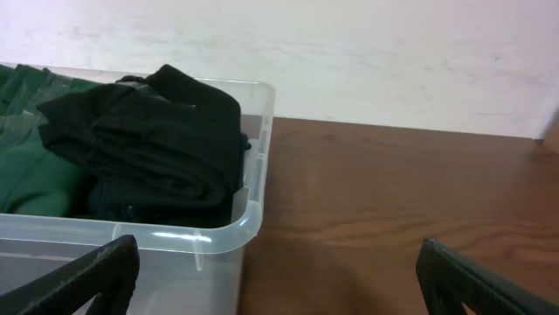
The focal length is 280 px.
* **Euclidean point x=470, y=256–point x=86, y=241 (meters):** 0.370
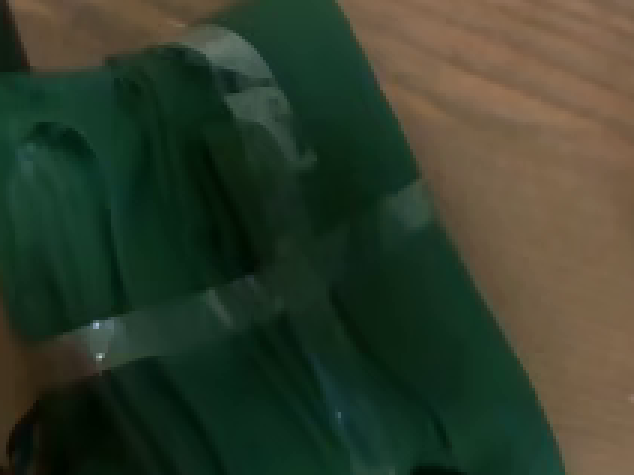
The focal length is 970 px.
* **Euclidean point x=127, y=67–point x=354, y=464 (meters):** 0.121
